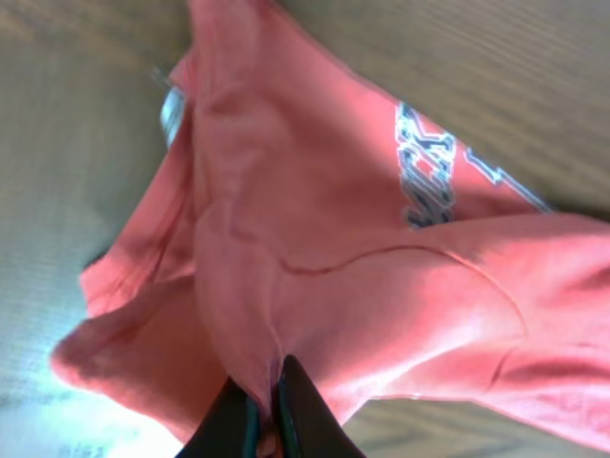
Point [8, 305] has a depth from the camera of 0.20 m.
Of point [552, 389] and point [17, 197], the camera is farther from point [552, 389].
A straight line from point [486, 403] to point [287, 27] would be 0.27 m long.
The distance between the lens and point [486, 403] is 0.28 m.
